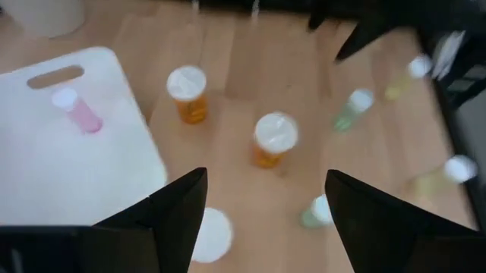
A box must be placed so both the white cap at (209, 234) and the pink bottle at (77, 110) are to its right in the image. Which one should it sit just beside, the white cap at (209, 234) or the pink bottle at (77, 110)? -> the pink bottle
If you rotated this photo by 180 degrees, would the white cap at (209, 234) be the lower of the two, compared with the pink bottle at (77, 110)? -> no
When listing objects in order starting from the image's right edge, does the white cap at (209, 234) come after or before the gripper? -> after
When the pink bottle at (77, 110) is dragged toward the photo's centre, which side of it leads, left or right? -> right
In pixel coordinates where y counts downward from the top row, which of the pink bottle at (77, 110) or the white cap at (209, 234) has the larger y value? -> the white cap
